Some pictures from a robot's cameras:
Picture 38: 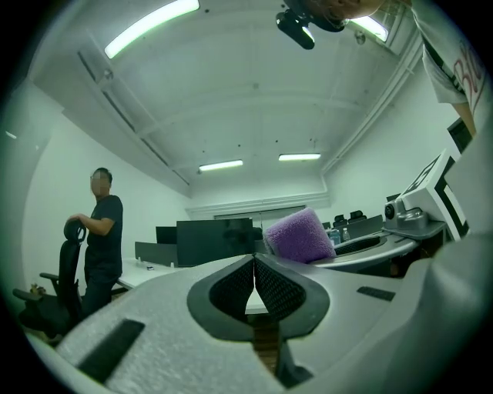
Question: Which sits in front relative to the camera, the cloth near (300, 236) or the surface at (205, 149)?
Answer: cloth near (300, 236)

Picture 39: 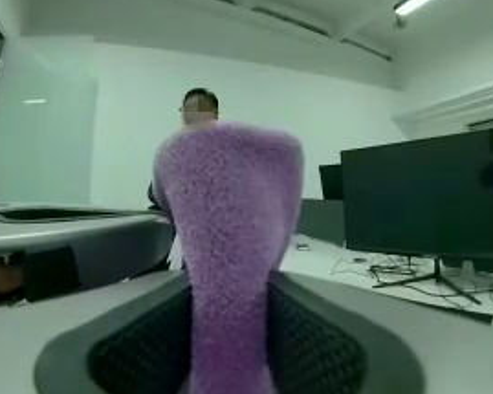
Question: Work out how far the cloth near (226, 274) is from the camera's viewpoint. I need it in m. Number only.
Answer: 0.10

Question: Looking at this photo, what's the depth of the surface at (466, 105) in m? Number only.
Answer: 2.88

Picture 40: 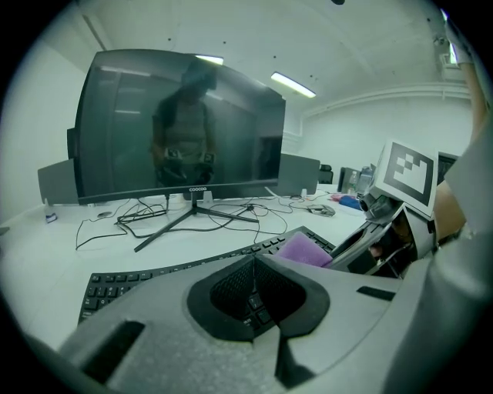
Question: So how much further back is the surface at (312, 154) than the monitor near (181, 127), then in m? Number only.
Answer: 3.06

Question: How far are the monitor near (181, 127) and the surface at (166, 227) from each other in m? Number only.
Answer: 0.24

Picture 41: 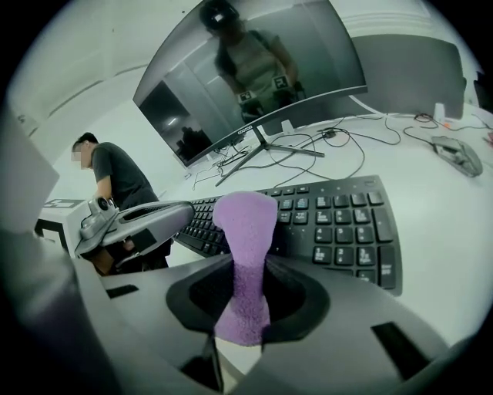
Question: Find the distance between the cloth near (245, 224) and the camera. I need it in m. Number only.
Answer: 0.10

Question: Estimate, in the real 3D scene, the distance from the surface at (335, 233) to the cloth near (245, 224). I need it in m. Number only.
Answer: 0.08

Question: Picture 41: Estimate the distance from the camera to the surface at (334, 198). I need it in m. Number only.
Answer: 0.11

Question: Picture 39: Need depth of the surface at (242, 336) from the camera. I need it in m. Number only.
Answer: 0.10

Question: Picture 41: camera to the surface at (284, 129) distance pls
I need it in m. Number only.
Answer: 0.41

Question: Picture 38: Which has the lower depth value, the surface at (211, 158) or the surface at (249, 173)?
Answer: surface at (211, 158)

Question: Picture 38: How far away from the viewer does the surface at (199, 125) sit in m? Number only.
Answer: 2.35

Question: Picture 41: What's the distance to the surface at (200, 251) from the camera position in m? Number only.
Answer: 0.17

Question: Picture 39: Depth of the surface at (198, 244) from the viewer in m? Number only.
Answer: 0.10

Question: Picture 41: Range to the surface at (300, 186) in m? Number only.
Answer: 0.15

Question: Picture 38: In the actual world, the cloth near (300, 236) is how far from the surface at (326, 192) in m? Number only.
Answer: 4.32

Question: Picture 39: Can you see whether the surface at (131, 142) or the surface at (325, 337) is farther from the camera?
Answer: surface at (131, 142)

